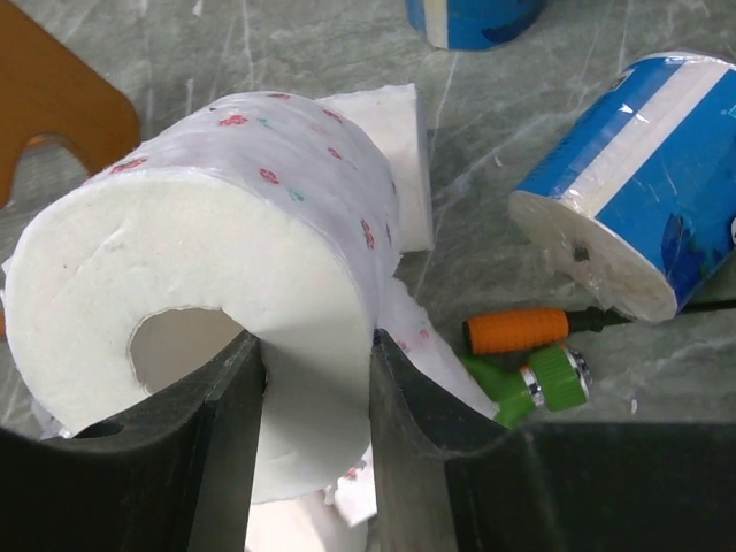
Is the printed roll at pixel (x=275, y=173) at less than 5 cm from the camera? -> no
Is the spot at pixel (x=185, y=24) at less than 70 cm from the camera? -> yes
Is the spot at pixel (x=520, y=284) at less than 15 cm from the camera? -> no
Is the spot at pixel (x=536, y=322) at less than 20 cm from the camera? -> no
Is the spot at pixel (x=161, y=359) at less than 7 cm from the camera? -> no
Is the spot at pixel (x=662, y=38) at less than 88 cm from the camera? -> yes
